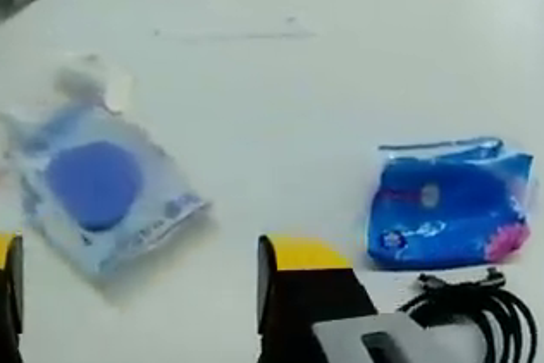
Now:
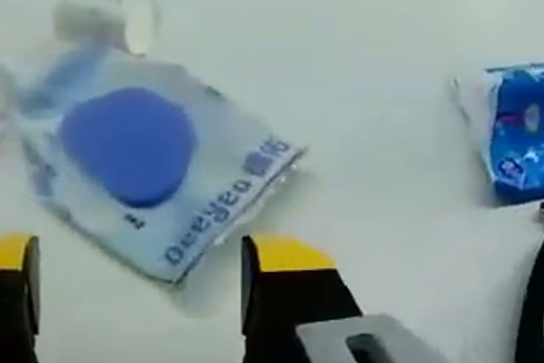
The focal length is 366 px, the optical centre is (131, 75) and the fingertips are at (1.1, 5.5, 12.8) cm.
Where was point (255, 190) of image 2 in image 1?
[164, 228]
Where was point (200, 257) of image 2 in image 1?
[116, 270]
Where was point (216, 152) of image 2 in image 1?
[150, 197]
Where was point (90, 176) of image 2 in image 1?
[63, 204]
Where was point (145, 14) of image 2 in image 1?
[124, 83]
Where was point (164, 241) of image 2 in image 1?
[100, 256]
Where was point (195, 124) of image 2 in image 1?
[143, 174]
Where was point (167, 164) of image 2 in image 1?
[116, 202]
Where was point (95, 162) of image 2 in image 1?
[68, 195]
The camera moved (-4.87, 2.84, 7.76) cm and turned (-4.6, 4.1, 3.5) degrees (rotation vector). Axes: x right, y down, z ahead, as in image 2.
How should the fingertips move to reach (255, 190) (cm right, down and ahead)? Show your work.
In image 1: (164, 228)
Lens distortion: large, but it has little effect on this depth
Without the rotation = (164, 228) rotated by (4.6, -4.1, -3.5) degrees = (145, 193)
Parallax in x = 145 - 255 = -110 px
Pixels from centre = 145 - 131 = 14 px
Depth = (focal length * move right - pixels from centre * move ahead) / parallax = (366 * (-4.87) - 14 * 7.76) / (-110) = (-1782.42 - 108.64) / (-110) = -1891.06 / (-110) = 17.2 cm
Right of the camera: about 6.3 cm
Down from the camera: about 5.9 cm
Offset = (right, down, depth) - fingertips = (6.3, 5.9, 17.2) - (1.1, 5.5, 12.8) = (5.2, 0.4, 4.4) cm
Between the fingers? no
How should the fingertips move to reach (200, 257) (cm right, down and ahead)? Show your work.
In image 1: (116, 270)
Lens distortion: large, but it has little effect on this depth
Without the rotation = (116, 270) rotated by (4.6, -4.1, -3.5) degrees = (101, 236)
Parallax in x = 101 - 200 = -99 px
Pixels from centre = 101 - 131 = -30 px
Depth = (focal length * move right - pixels from centre * move ahead) / parallax = (366 * (-4.87) - (-30) * 7.76) / (-99) = (-1782.42 - (-232.8)) / (-99) = -1549.62 / (-99) = 15.7 cm
Right of the camera: about 3.3 cm
Down from the camera: about 8.7 cm
Offset = (right, down, depth) - fingertips = (3.3, 8.7, 15.7) - (1.1, 5.5, 12.8) = (2.2, 3.2, 2.9) cm
Between the fingers? no
